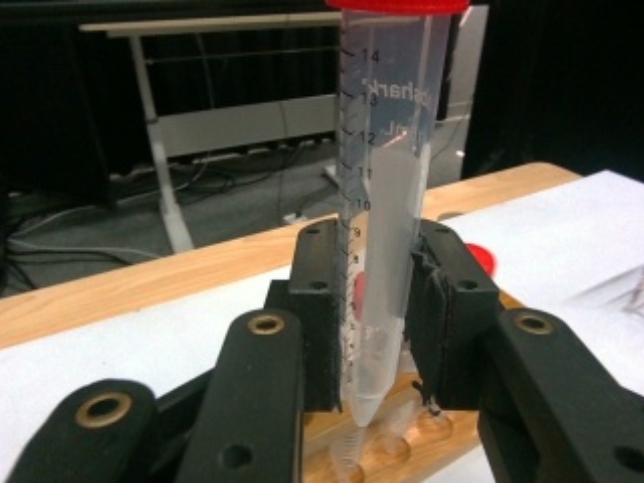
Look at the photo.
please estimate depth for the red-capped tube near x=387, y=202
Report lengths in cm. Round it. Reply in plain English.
In camera coordinates, the red-capped tube near x=387, y=202 has a depth of 7 cm.
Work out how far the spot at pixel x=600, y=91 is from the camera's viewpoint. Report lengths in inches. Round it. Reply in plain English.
Relative to the camera, the spot at pixel x=600, y=91 sits at a depth of 44 in.
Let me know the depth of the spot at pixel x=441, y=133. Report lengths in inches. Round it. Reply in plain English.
The spot at pixel x=441, y=133 sits 98 in from the camera.
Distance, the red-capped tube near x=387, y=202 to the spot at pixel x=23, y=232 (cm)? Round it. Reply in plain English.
The straight-line distance between the red-capped tube near x=387, y=202 and the spot at pixel x=23, y=232 is 192 cm.
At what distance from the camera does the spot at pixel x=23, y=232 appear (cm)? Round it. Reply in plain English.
The depth of the spot at pixel x=23, y=232 is 164 cm.
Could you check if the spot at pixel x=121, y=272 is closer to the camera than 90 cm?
yes
